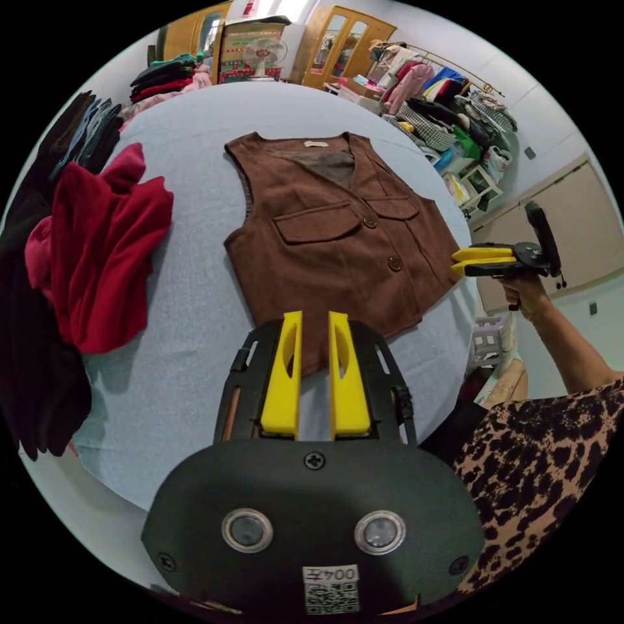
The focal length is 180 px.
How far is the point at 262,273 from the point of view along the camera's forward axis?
8.29 inches

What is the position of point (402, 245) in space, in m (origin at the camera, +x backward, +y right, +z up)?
(-0.291, 0.157, 0.130)

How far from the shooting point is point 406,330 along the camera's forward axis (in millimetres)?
275

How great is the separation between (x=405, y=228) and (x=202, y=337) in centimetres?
38.0

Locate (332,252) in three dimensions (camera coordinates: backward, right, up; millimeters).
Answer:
(-250, 25, 93)

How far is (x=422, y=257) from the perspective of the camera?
0.304 m

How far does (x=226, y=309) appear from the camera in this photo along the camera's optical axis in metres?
0.212

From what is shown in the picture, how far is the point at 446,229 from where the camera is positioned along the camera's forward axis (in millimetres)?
339

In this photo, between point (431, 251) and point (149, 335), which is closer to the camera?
point (149, 335)

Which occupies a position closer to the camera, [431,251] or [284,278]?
[284,278]

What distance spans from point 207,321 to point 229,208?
6.85 inches

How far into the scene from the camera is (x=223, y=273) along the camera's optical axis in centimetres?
21.8

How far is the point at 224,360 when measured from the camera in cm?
20.2

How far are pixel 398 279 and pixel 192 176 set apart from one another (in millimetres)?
405

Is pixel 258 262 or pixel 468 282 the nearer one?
pixel 258 262

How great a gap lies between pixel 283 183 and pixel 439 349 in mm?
397

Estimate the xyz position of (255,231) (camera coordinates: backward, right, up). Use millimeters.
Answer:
(-216, -77, 112)

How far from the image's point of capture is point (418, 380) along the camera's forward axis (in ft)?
0.885

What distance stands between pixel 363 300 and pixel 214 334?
7.94 inches

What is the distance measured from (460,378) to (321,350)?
0.327m

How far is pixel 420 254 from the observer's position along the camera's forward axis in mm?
303
